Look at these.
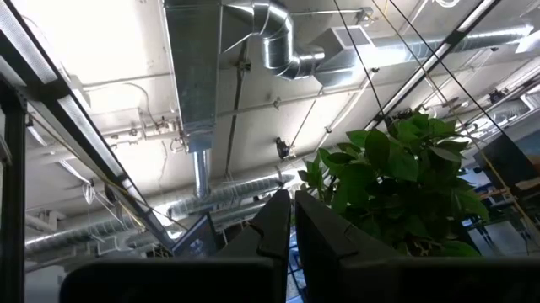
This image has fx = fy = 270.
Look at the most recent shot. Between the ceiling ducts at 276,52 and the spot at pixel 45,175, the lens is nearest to the ceiling ducts at 276,52.
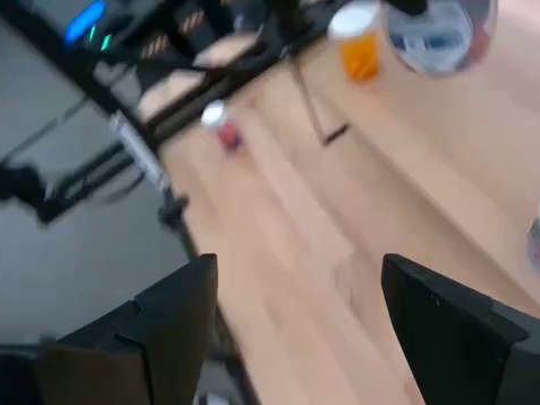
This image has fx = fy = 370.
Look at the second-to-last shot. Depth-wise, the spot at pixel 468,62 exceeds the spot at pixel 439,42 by 0.77 metres.
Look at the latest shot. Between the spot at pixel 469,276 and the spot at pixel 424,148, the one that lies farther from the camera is the spot at pixel 469,276.
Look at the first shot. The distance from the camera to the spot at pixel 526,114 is 4.32 metres.
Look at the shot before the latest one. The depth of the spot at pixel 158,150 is 3.04 metres.
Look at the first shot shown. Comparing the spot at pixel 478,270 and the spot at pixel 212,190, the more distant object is the spot at pixel 212,190.
